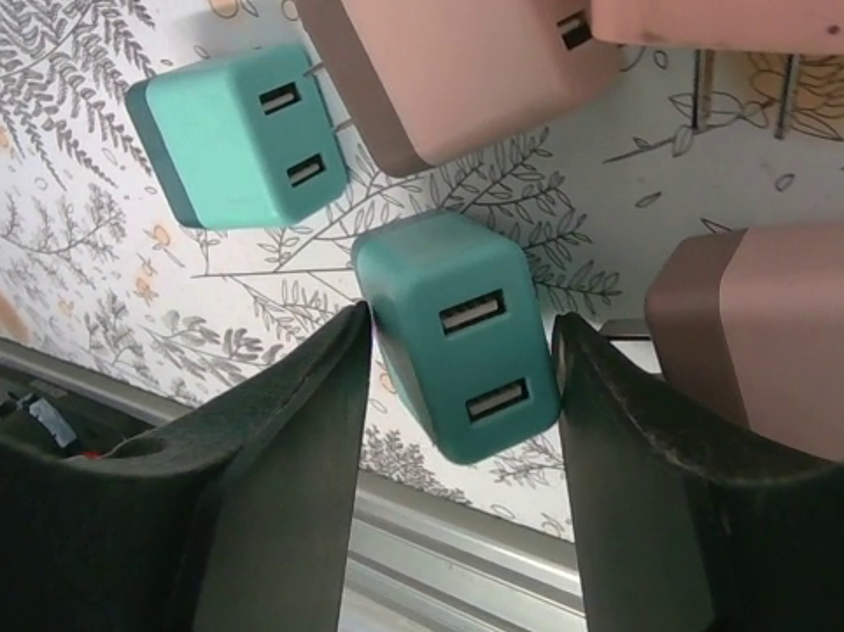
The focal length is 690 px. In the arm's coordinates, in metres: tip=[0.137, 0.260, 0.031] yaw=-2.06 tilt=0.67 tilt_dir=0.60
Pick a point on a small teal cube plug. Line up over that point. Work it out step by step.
Small teal cube plug: pixel (443, 280)
Spot straight below the gripper: (461, 327)
Offset right in the picture ≈ 0.006 m, ignoring height (the point only appears left of the landing spot because of the viewpoint)
Offset up in the picture ≈ 0.023 m
Picture right, in the arm's axes = (cos(yaw), sin(yaw)) = (cos(-2.06), sin(-2.06)) = (-0.470, -0.883)
Picture up, in the arm's axes = (-sin(yaw), cos(yaw)) = (0.883, -0.470)
Move = offset right × picture right + offset up × picture up = 0.006 × (-0.470, -0.883) + 0.023 × (0.883, -0.470) = (0.017, -0.016) m
Goal = tip + move = (0.137, 0.260) + (0.017, -0.016) = (0.154, 0.244) m
Length of the move = √(0.017² + (-0.016)²) = 0.023 m
Lined up before the move (within 0.02 m)? 0.023 ≥ 0.02, so no
